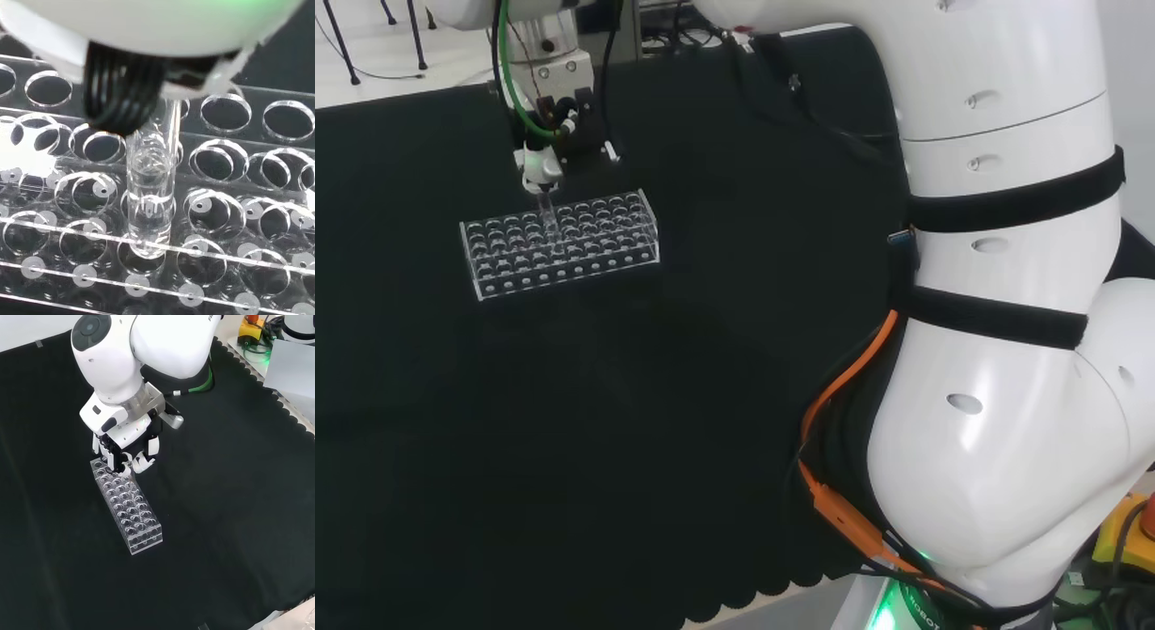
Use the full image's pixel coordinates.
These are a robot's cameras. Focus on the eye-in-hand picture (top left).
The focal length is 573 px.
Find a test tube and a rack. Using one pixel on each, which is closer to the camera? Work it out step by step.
Test tube: pixel (149, 203), depth ≈ 20.1 cm
Rack: pixel (89, 247), depth ≈ 25.6 cm
Compare the depths: 20.1 < 25.6
Answer: test tube
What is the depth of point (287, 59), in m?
0.34
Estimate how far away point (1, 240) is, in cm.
26.3
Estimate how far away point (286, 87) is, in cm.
33.1
